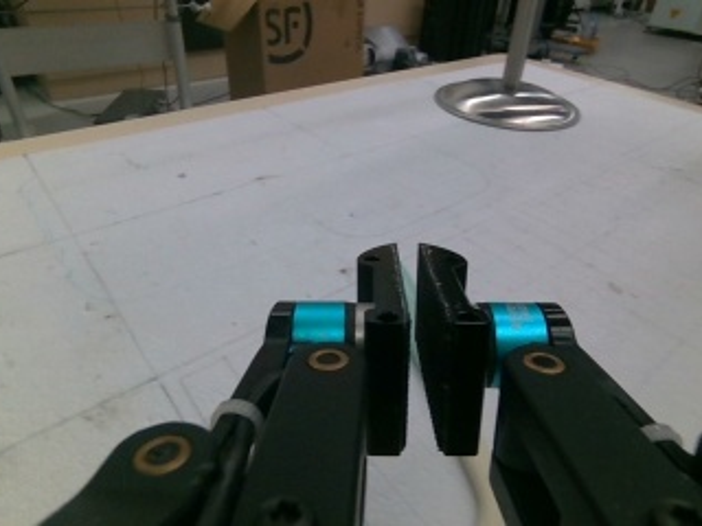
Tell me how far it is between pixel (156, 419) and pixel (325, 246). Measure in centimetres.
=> Roughly 13.1 cm
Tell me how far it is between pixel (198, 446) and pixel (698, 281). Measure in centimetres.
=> Roughly 29.7 cm
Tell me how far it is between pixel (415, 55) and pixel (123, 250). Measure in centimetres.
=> Roughly 249.4 cm
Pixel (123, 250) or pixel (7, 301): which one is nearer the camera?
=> Pixel (7, 301)
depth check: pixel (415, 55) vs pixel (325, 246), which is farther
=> Pixel (415, 55)
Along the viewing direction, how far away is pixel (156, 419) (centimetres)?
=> Roughly 17.9 cm
